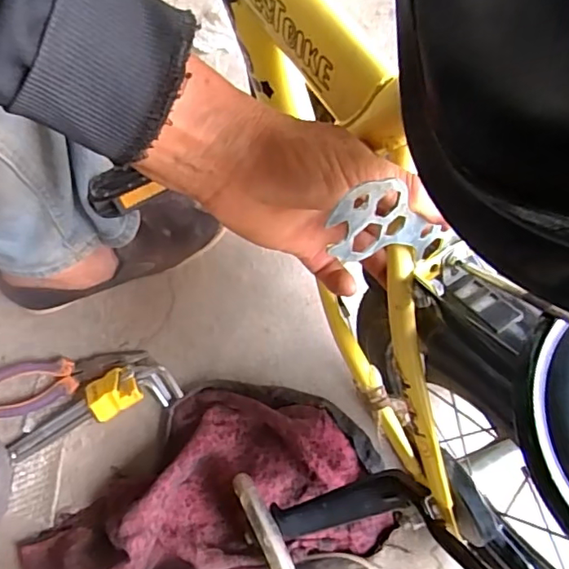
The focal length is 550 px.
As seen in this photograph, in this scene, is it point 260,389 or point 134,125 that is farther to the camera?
point 260,389

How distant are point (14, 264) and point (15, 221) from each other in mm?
60

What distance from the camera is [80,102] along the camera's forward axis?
234 mm

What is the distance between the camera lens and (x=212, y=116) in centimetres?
25.5

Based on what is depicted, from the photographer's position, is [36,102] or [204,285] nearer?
[36,102]

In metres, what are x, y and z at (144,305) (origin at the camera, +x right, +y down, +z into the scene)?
(-0.168, 0.025, 0.655)

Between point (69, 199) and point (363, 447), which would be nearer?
point (69, 199)

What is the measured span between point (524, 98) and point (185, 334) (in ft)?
1.757

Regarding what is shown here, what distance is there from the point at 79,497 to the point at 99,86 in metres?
0.511

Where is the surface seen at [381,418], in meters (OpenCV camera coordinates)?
(0.077, 0.106, 0.432)

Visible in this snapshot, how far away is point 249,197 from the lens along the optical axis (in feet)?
0.891

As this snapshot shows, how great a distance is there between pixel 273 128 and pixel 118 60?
0.073m

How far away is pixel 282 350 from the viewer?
63.4 centimetres

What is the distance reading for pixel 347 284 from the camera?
1.038ft

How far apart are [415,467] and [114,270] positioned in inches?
14.64

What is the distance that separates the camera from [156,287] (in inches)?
26.02

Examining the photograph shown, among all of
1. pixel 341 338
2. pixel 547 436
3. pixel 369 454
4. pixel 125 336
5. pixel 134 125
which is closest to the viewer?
pixel 547 436

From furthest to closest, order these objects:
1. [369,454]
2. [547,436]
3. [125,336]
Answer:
[125,336] > [369,454] > [547,436]

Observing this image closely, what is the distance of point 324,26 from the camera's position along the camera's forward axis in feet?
0.962

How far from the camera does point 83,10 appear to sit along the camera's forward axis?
22.3cm

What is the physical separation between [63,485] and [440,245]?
0.504 metres

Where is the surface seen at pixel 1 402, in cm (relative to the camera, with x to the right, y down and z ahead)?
(-32.0, 13.3, 61.7)

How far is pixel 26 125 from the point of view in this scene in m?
0.400
